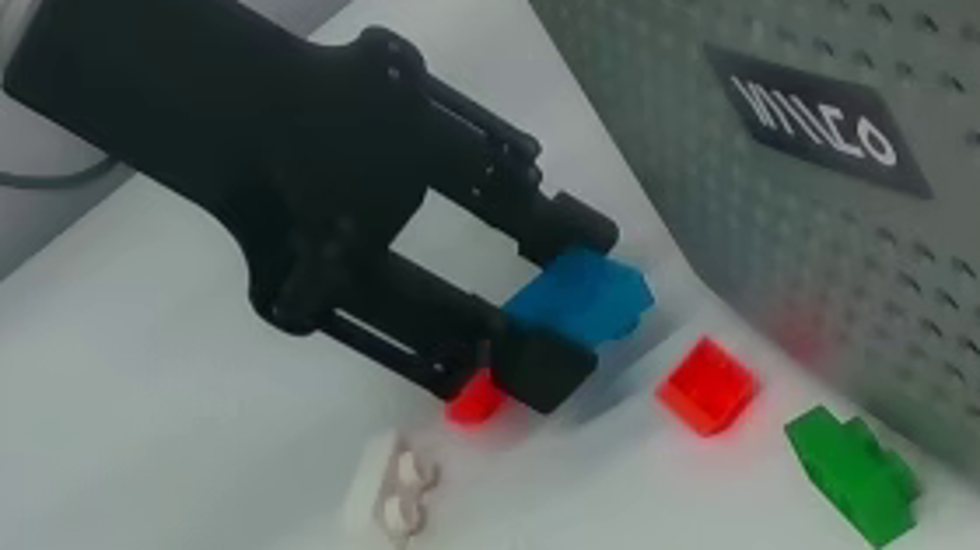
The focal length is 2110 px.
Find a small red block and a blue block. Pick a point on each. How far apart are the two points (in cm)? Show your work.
Small red block: at (712, 387), depth ≈ 47.6 cm
Blue block: at (593, 299), depth ≈ 50.6 cm
Gap across the image ≈ 3.2 cm
Depth gap = 50.6 − 47.6 = 3.0 cm
Distance = √(gap across the image² + depth gap²) = √(3.2² + 3.0²) = 4.4 cm
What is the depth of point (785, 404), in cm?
46.8
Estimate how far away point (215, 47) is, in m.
0.446
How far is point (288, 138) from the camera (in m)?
0.456
